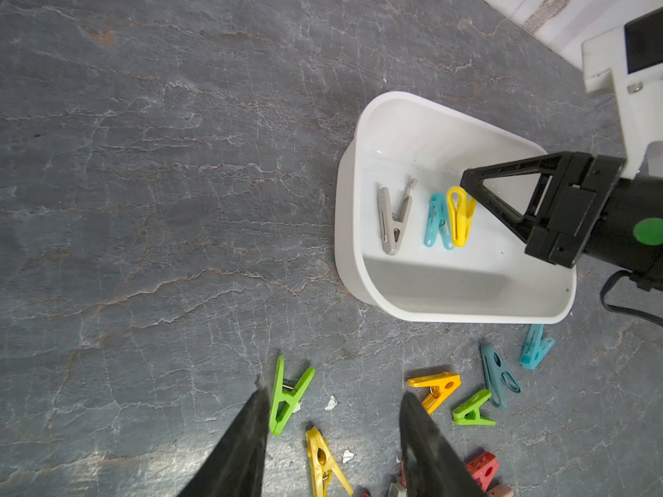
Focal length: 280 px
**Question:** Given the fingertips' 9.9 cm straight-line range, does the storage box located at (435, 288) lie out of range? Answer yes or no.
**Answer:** yes

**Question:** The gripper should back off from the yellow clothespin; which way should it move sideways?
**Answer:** left

